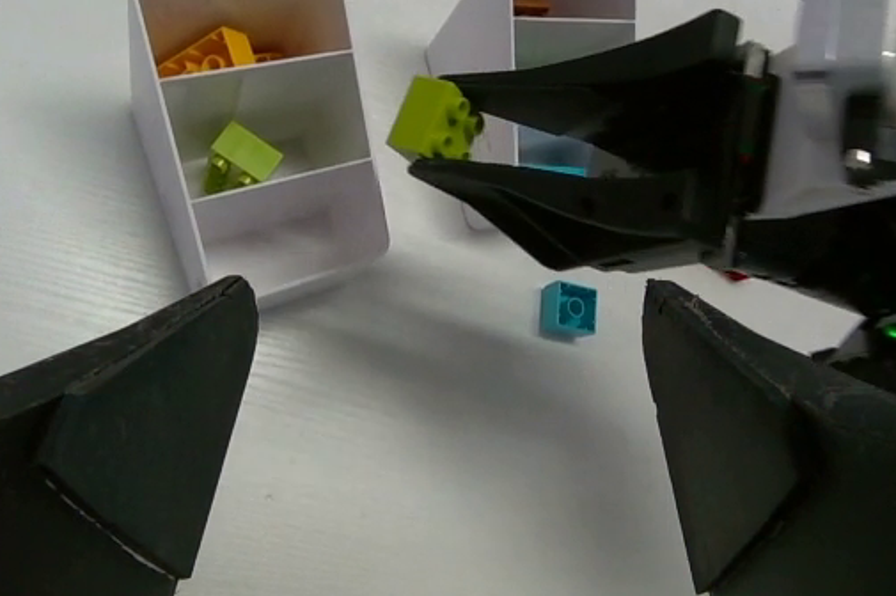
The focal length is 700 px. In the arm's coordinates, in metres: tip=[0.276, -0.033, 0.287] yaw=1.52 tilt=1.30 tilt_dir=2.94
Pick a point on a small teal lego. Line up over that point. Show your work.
Small teal lego: pixel (568, 305)
Spot straight below the gripper: (229, 412)
Gap right in the image ~ 0.207 m
Gap up in the image ~ 0.078 m
Image right, in the arm's axes = (cos(yaw), sin(yaw)) = (cos(1.52), sin(1.52)) = (0.051, 0.999)
Image up, in the arm's axes = (-sin(yaw), cos(yaw)) = (-0.999, 0.051)
Move = gap right * image right + gap up * image up = 0.207 * (0.051, 0.999) + 0.078 * (-0.999, 0.051) = (-0.067, 0.211) m
Target = tip + move = (0.276, -0.033) + (-0.067, 0.211) = (0.209, 0.178) m
Distance to move = sqrt((-0.067)**2 + 0.211**2) = 0.221 m
Lined up before the move (within 0.02 m)? 0.221 >= 0.02, so no
